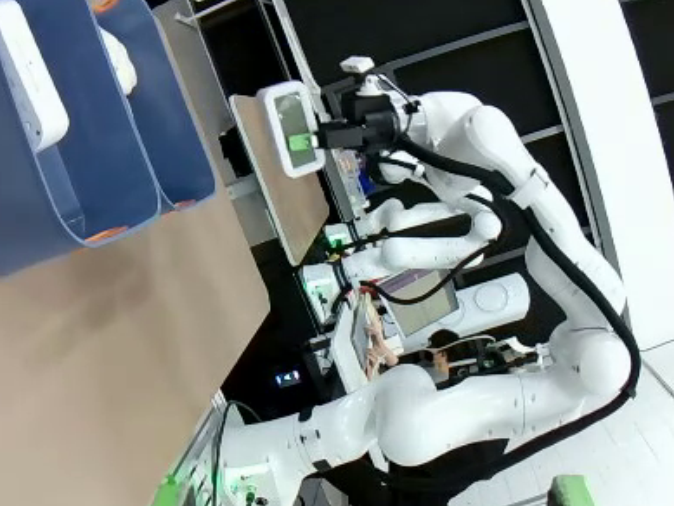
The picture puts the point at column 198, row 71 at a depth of 170.3 inches.
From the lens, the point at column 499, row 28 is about 164.2 inches away.
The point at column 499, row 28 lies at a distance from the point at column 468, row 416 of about 151.6 inches.
